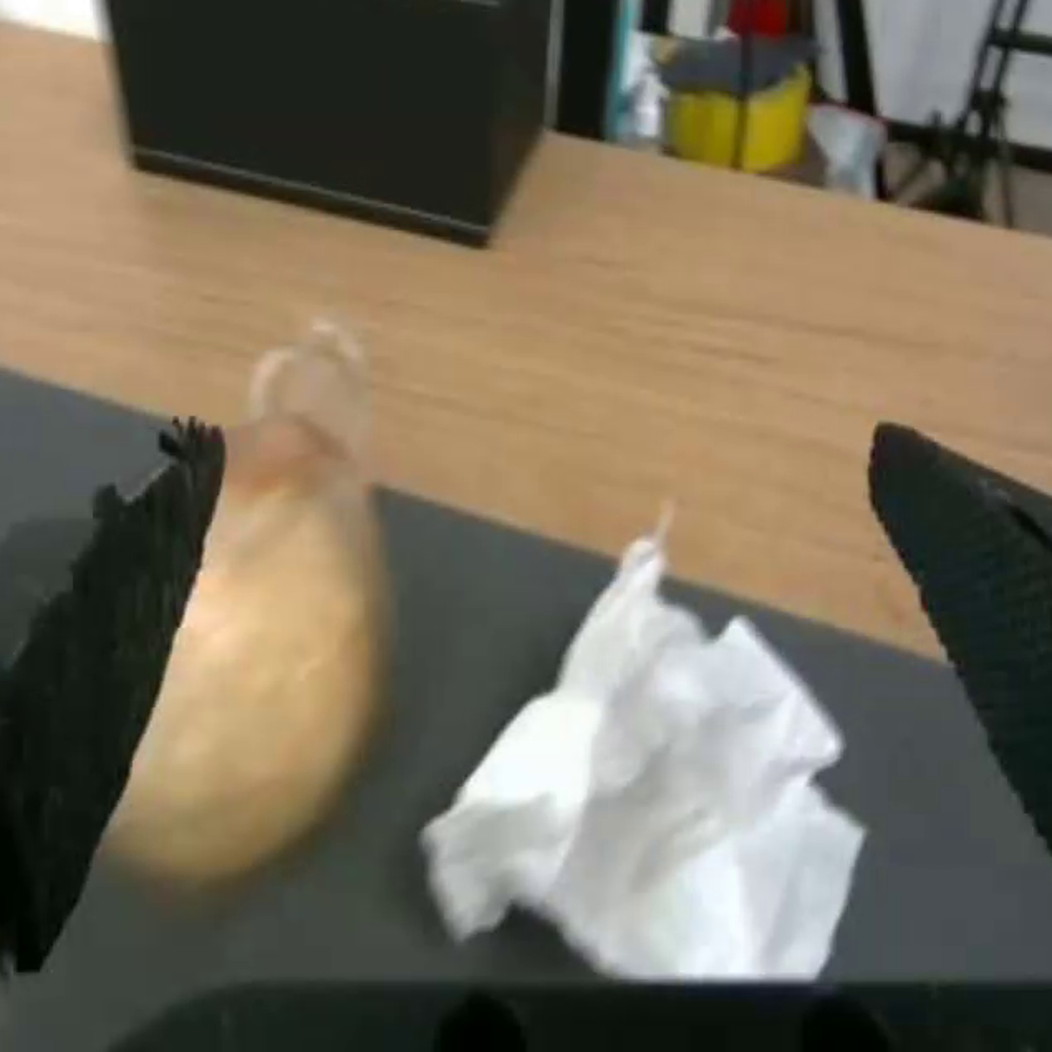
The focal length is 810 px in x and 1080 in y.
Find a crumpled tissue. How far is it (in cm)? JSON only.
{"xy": [656, 804], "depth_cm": 17.9}
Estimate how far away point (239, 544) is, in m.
0.190
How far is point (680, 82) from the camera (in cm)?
71.0
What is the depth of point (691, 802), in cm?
18.0
